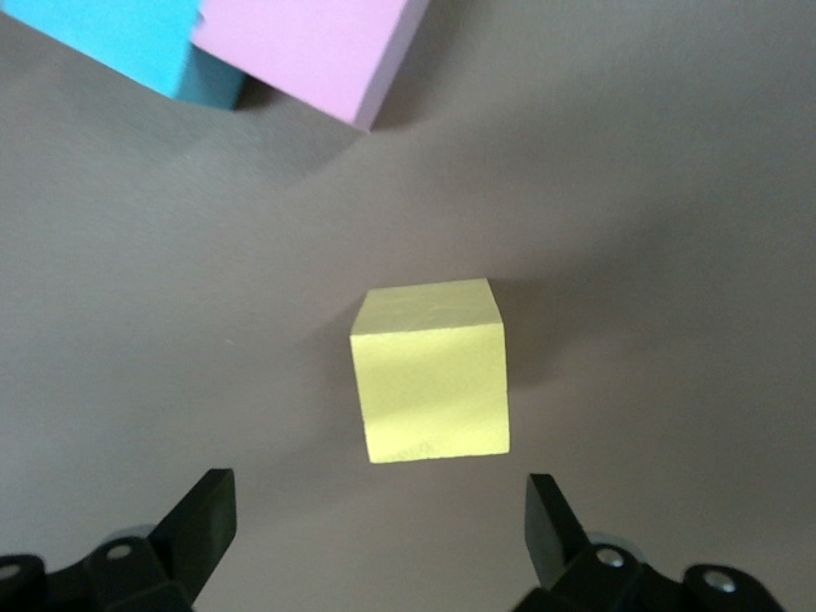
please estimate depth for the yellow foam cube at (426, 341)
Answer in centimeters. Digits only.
19.1
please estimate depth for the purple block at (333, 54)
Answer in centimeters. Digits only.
16.4
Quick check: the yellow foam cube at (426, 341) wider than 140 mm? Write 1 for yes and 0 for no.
0
